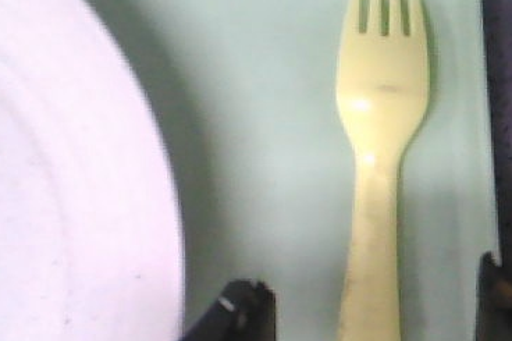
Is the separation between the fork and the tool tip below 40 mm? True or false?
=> false
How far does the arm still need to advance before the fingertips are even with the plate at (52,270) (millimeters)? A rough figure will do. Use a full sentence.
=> The remaining forward travel before the fingers are even with the plate at (52,270) is 64 mm.
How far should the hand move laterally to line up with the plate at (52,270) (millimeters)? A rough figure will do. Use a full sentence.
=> The left/right gap between the gripper fingers and the plate at (52,270) measures 87 mm left.
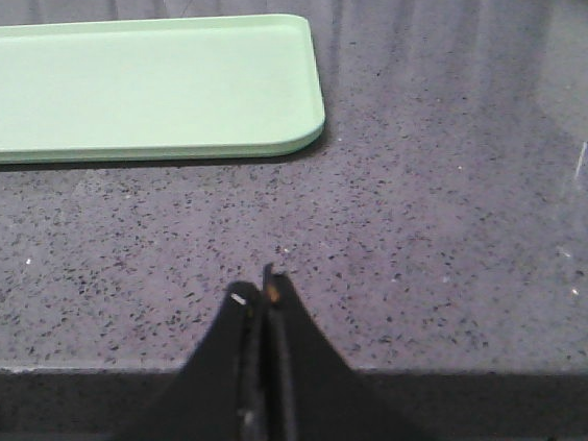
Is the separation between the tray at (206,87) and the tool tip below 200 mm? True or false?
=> false
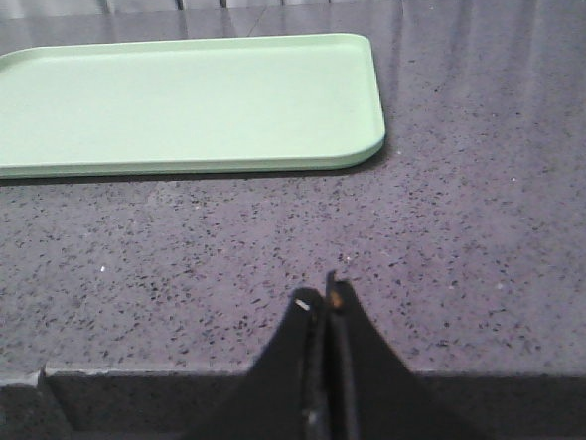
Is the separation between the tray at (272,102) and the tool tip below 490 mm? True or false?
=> true
